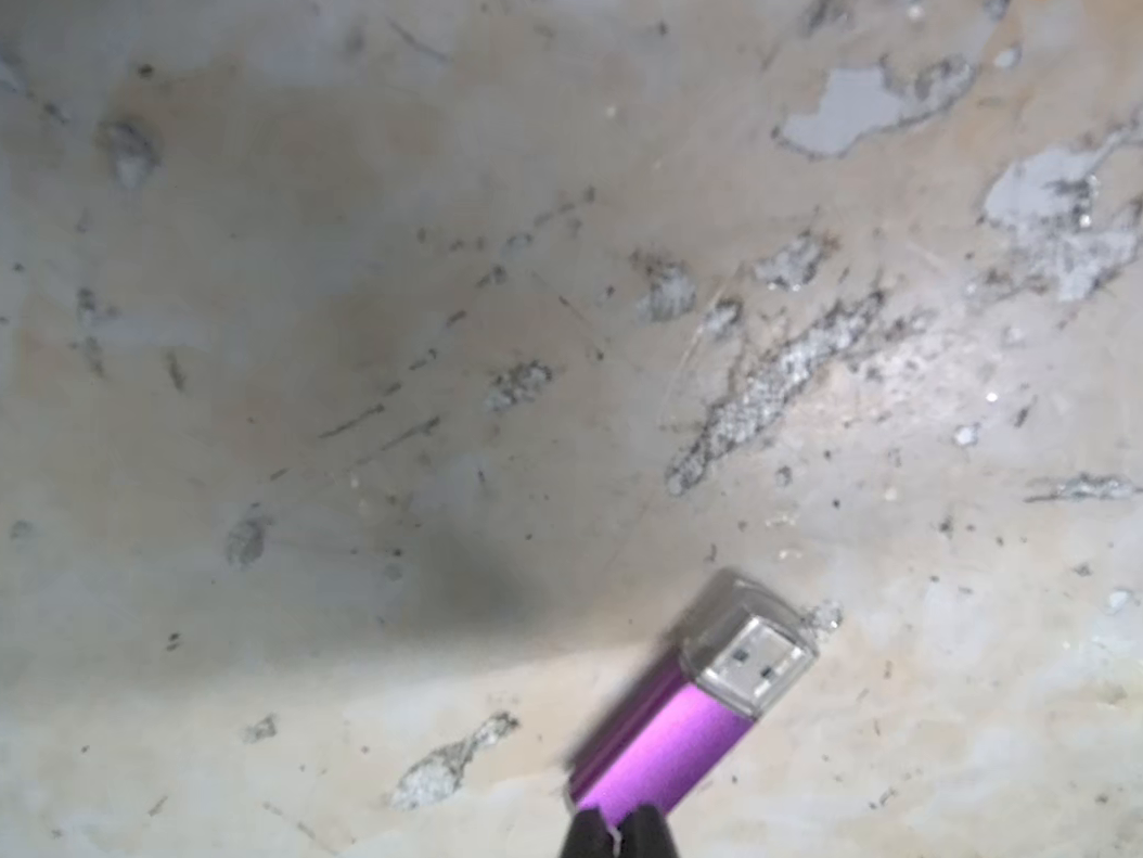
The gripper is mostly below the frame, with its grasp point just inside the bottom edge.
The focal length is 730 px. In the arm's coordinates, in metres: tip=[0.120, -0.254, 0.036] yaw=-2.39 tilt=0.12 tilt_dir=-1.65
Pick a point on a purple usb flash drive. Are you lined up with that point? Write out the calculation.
Purple usb flash drive: at (739, 656)
Where the gripper would land: (629, 676)
Error right in the picture ≈ 0.018 m
Error up in the picture ≈ 0.006 m
Picture right, in the arm's axes = (cos(yaw), sin(yaw)) = (cos(-2.39), sin(-2.39)) = (-0.731, -0.683)
Picture up, in the arm's axes = (-sin(yaw), cos(yaw)) = (0.683, -0.731)
Move = error right × picture right + error up × picture up = 0.018 × (-0.731, -0.683) + 0.006 × (0.683, -0.731) = (-0.009, -0.017) m
Target = tip + move = (0.120, -0.254) + (-0.009, -0.017) = (0.111, -0.271) m
Distance to move = √((-0.009)² + (-0.017)²) = 0.019 m
Lined up (within 0.02 m)? 0.019 < 0.02, so yes
